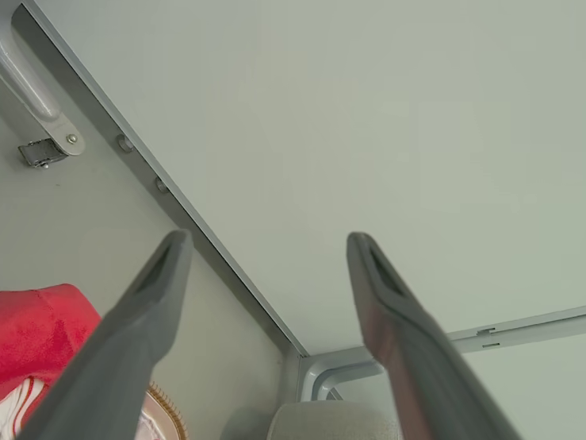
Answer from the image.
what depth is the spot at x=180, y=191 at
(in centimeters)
71.0 cm
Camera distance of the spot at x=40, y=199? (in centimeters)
53.3 cm
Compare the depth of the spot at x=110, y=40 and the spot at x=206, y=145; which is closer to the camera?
The spot at x=110, y=40
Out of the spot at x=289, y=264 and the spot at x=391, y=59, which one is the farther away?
The spot at x=289, y=264
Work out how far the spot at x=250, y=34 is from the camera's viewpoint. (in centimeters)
53.2 cm
